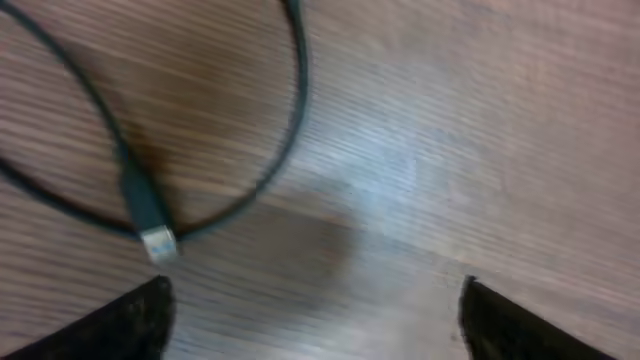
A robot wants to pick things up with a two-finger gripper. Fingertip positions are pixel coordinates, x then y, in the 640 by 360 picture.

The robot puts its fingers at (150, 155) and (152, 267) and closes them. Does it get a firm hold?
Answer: No

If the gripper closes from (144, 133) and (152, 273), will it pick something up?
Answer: No

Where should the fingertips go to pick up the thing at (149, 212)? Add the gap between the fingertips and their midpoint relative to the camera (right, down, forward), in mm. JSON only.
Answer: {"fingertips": [[104, 212], [188, 188]], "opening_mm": 36, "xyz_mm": [-74, 8, 138]}

